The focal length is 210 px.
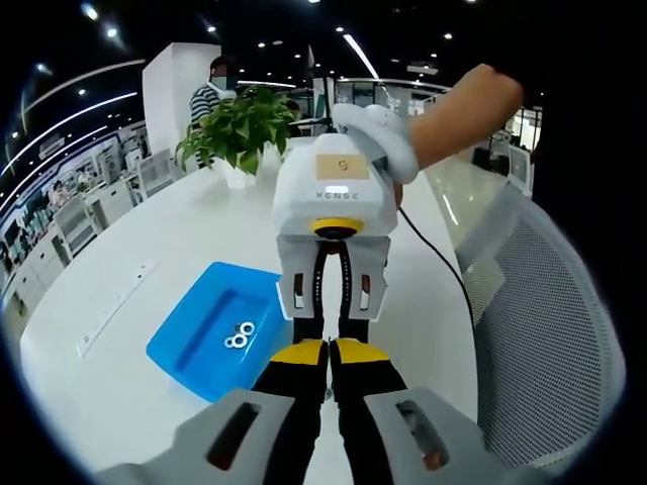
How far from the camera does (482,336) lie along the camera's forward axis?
22.7cm

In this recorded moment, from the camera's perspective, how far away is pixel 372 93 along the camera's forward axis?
15.989ft

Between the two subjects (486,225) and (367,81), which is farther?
(367,81)

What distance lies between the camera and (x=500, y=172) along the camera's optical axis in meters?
3.675

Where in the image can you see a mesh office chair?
(546, 334)

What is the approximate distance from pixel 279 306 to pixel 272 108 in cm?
57.5

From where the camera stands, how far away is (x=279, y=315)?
9.57 inches

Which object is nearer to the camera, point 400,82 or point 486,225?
point 486,225

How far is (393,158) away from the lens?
0.102m

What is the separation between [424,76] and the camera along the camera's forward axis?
4.110 m

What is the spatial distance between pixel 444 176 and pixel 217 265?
4075 mm

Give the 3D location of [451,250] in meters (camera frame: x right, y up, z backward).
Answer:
(0.237, -0.013, -0.361)

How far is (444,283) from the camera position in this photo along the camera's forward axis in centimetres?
29.4

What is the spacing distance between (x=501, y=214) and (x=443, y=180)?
3576 millimetres

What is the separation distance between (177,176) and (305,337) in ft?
9.165

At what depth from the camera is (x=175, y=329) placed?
196 millimetres

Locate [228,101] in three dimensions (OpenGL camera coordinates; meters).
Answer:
(-0.333, 0.479, -0.547)

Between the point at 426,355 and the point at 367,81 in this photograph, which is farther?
the point at 367,81
